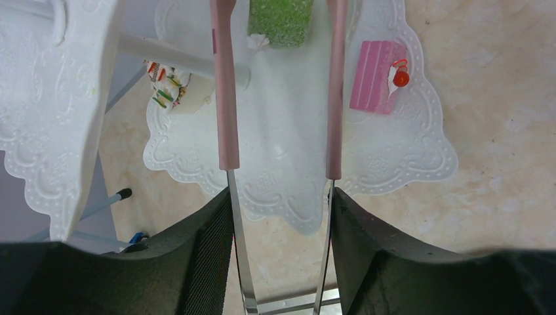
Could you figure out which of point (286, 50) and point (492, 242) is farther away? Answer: point (492, 242)
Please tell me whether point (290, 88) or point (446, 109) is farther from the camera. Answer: point (446, 109)
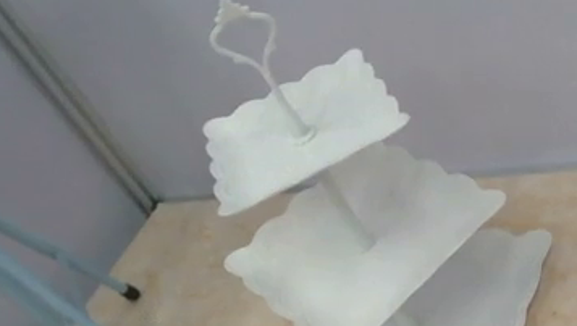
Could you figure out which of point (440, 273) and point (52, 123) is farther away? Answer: point (52, 123)
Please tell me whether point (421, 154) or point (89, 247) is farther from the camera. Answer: point (89, 247)
